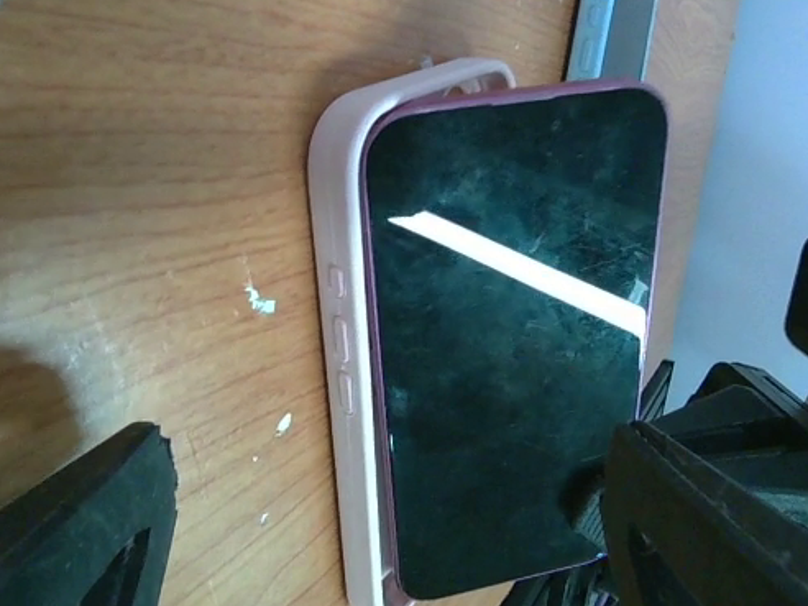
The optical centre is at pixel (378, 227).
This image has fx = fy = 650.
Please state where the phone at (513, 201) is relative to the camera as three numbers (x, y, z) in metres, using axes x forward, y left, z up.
(0.137, -0.028, 0.005)
